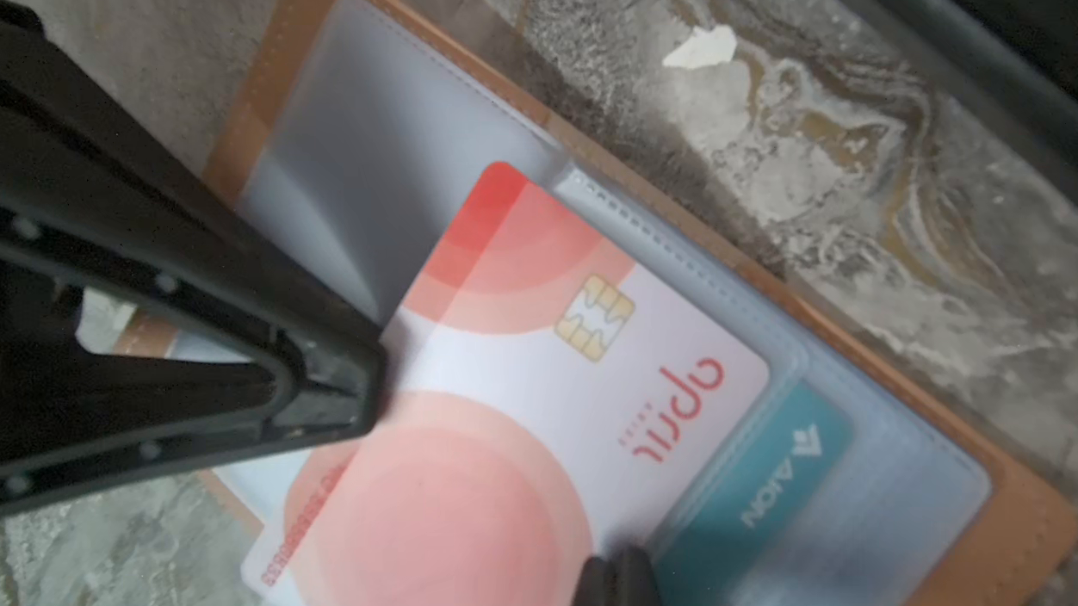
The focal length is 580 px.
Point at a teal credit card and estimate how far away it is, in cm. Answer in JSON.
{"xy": [764, 486], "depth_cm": 8.8}
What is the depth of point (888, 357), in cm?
9.2
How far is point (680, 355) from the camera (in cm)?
8.9
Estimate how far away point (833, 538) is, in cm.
8.7
